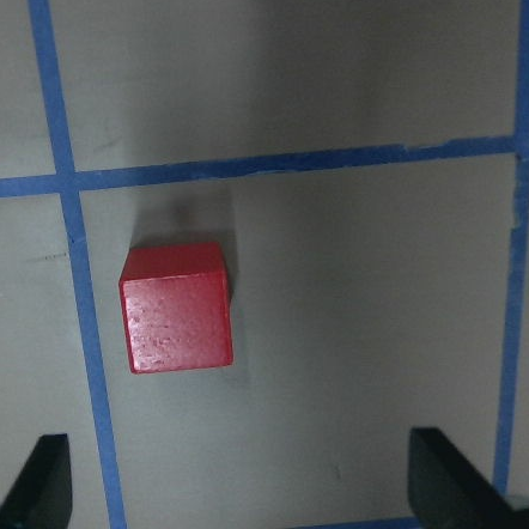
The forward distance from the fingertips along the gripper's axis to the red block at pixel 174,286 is 6 centimetres.
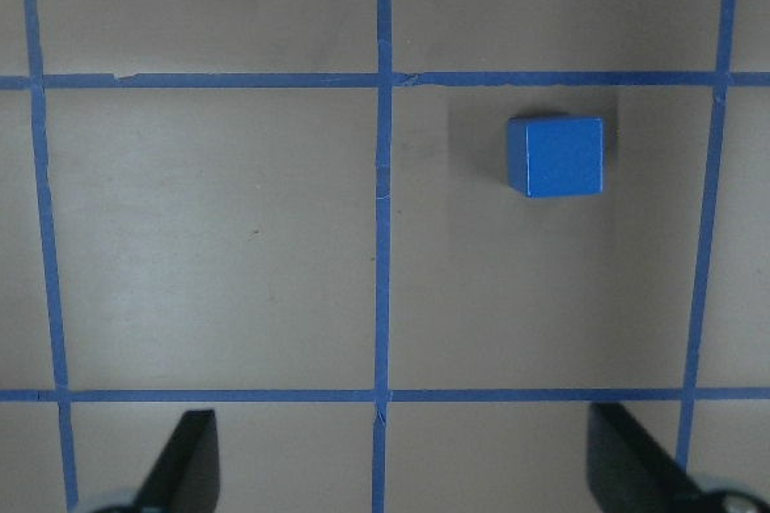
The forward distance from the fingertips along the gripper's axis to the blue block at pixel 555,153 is 23 centimetres.
